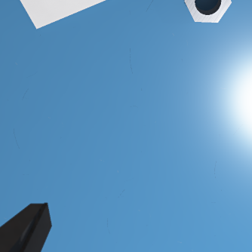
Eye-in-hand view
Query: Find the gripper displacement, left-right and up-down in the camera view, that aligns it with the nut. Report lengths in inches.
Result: 1.7 inches right / 1.8 inches up.
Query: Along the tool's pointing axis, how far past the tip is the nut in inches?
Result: 9.0 inches.
